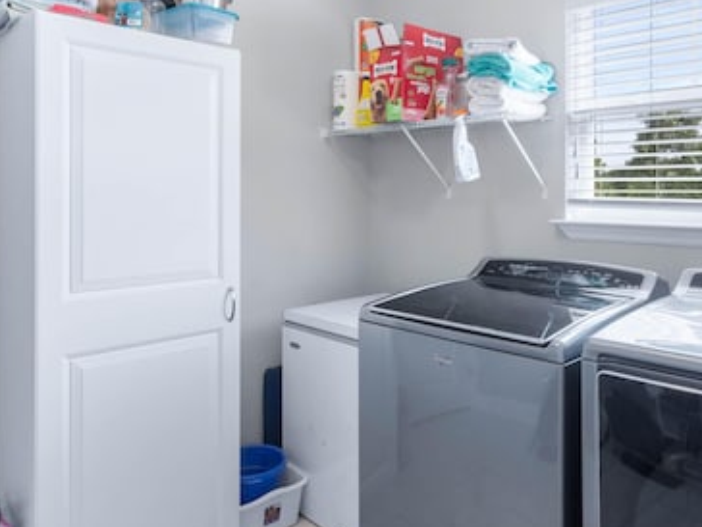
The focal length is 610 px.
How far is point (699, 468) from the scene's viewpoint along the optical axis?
1136mm

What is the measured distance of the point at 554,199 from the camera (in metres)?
2.24

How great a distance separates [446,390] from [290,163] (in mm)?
1490

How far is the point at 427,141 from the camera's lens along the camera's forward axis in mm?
2701

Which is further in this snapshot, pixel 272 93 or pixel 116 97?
pixel 272 93

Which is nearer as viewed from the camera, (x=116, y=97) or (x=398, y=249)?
(x=116, y=97)

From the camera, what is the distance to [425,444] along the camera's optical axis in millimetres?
1649

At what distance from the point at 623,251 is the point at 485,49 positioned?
2.85 ft

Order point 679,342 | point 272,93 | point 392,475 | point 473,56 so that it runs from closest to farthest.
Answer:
point 679,342
point 392,475
point 473,56
point 272,93

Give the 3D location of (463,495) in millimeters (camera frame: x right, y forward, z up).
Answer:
(294, 1563, -587)

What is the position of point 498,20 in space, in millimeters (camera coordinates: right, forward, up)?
(608, 2379, 1000)

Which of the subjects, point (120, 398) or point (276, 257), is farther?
point (276, 257)

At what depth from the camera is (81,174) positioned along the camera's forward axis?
1.84m

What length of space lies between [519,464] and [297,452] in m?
1.35

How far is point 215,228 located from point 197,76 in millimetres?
507

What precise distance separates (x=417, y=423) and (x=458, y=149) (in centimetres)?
102

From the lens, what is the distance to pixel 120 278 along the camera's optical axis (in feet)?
6.36

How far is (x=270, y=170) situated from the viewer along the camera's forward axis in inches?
106

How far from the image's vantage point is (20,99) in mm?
1836

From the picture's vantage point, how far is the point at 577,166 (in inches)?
86.5

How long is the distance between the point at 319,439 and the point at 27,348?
1.10 metres

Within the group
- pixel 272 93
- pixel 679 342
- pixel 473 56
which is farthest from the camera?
pixel 272 93

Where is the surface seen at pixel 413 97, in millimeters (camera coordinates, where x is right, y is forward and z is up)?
(257, 2390, 670)
